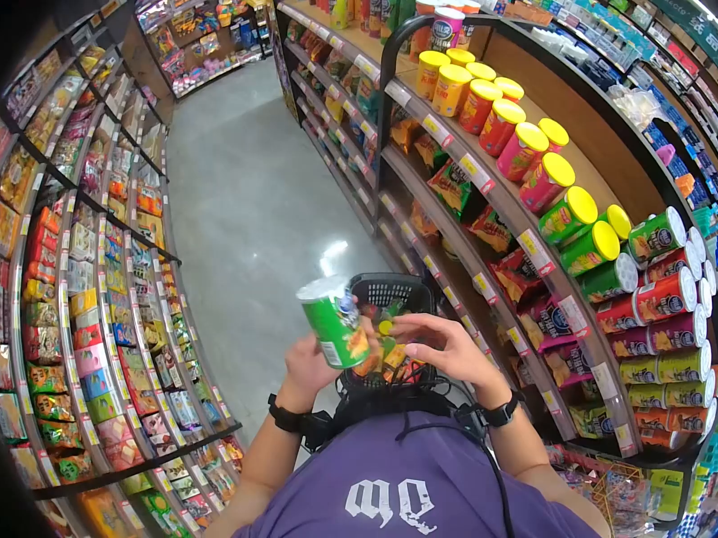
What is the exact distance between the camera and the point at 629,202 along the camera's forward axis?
0.424 m

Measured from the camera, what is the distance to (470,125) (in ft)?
1.699

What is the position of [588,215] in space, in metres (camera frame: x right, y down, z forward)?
(0.385, -0.092, 0.340)

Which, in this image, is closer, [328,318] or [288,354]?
[328,318]

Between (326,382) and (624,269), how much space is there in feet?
1.812

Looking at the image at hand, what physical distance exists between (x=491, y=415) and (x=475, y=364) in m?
0.105

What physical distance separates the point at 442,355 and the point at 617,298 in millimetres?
370

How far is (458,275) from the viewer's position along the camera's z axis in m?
1.027

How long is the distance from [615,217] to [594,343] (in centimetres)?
25.7

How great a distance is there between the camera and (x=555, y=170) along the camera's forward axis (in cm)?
36.4

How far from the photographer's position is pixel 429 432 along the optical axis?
0.374m

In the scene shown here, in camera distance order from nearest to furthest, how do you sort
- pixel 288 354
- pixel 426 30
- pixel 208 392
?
pixel 288 354, pixel 426 30, pixel 208 392

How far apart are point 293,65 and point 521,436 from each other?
7.526ft

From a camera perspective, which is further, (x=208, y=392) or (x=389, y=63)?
(x=208, y=392)

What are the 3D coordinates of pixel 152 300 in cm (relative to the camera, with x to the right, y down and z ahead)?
(-125.9, 18.3, 131.7)

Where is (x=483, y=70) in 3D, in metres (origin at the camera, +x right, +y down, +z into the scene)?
(0.274, -0.463, 0.466)

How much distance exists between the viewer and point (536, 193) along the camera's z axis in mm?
430

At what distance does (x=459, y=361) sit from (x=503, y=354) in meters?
0.750

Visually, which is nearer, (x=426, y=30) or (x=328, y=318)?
(x=328, y=318)

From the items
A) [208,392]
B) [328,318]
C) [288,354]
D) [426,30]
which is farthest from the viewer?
[208,392]

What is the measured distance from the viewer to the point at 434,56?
477 mm

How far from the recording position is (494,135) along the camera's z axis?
1.519ft

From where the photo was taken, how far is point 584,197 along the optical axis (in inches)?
13.55
